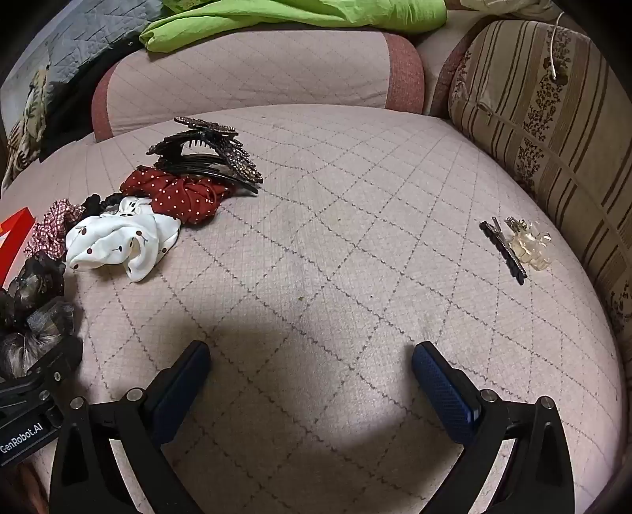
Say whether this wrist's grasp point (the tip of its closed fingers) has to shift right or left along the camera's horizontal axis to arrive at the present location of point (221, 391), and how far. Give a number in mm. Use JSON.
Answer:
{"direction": "left", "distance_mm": 42}

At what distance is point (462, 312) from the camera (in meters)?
0.120

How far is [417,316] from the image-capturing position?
4.69 inches

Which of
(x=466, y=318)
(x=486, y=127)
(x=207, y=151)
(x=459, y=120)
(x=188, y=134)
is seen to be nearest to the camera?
(x=466, y=318)

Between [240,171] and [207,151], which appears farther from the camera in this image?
[207,151]

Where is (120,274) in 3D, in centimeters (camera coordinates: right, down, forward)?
(-13.1, 0.1, 12.8)

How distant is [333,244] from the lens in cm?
14.8

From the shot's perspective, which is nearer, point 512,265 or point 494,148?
point 512,265

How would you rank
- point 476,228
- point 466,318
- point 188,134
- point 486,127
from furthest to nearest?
point 486,127
point 476,228
point 188,134
point 466,318

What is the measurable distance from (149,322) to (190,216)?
0.240 ft

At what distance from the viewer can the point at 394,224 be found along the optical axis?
163mm

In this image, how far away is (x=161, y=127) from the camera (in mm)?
300

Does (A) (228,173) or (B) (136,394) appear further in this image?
(A) (228,173)

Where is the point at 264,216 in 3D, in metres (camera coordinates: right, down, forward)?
(-0.033, -0.039, 0.162)

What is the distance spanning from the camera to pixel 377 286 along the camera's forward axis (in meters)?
0.130

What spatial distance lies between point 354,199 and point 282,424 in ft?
0.510

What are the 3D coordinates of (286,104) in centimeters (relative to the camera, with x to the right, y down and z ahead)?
(-4.4, -29.3, 34.8)

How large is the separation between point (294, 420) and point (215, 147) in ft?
0.572

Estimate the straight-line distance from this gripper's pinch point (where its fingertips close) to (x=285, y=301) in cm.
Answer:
2.7

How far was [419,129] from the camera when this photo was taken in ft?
1.020

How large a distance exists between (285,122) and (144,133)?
0.847ft

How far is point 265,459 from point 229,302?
79 millimetres

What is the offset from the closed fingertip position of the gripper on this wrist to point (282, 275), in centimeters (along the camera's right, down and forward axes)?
(-1.7, -3.5, 0.3)

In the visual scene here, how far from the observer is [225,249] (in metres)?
0.144

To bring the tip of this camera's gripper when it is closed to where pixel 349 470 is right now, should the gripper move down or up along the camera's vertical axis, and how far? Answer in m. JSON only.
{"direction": "down", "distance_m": 0.044}

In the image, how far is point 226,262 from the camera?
0.138 m

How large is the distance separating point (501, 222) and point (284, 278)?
20.8 cm
